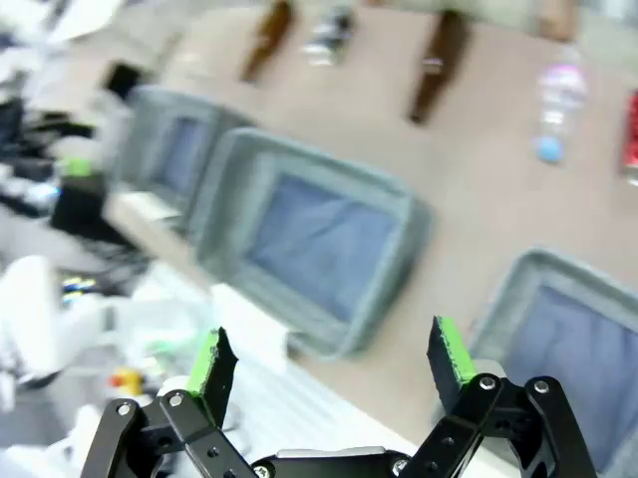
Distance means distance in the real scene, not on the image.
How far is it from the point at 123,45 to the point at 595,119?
2268 mm

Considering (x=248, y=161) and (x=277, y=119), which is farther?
(x=277, y=119)

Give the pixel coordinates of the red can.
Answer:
(632, 134)

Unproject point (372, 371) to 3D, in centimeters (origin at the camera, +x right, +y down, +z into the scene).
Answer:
(6.9, 16.5, 45.4)

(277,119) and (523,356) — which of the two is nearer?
(523,356)

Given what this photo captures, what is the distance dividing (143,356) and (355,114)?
72.0cm

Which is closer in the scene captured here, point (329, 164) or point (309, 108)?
point (329, 164)

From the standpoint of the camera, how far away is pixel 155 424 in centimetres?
9.3

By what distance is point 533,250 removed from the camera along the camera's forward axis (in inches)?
11.61

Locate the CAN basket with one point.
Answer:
(518, 275)

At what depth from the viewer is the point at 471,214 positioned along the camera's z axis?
0.426 m

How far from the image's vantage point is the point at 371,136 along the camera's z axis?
0.509m

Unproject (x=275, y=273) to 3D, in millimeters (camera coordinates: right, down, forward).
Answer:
(-66, 41, 545)

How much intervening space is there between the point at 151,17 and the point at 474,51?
6.940 feet

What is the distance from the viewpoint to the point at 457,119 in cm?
45.1

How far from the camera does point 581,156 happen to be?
362 mm

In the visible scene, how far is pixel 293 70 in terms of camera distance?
60.3 cm

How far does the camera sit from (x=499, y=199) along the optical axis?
41.0 cm

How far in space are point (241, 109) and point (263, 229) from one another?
25.4cm
